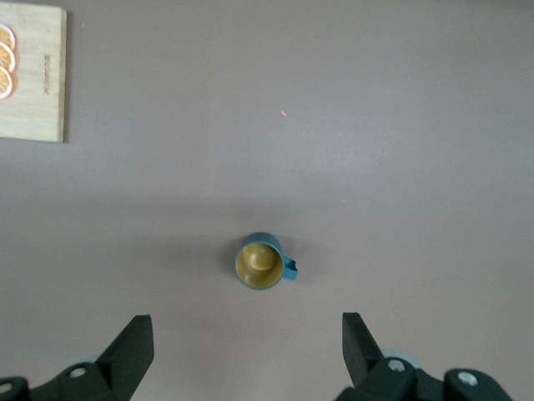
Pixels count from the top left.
From the fingertips, the distance to the handle comes to 40 cm.
